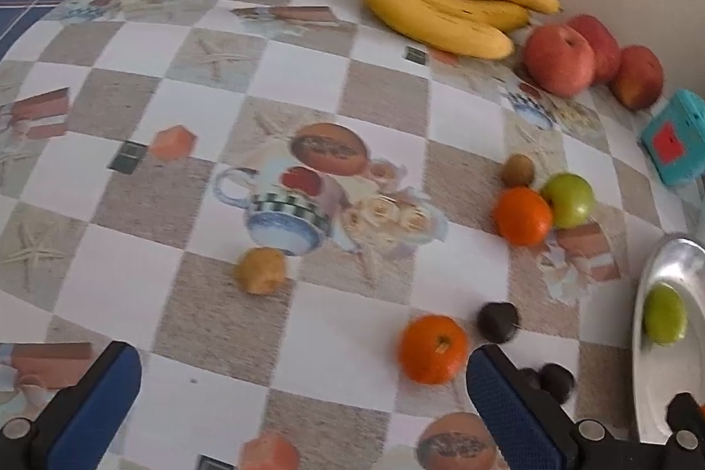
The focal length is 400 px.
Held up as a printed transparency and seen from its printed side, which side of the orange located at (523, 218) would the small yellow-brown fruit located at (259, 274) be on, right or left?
left
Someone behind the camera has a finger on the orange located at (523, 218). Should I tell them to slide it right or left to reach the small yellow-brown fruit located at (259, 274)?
left
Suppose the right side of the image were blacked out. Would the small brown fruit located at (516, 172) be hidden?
yes
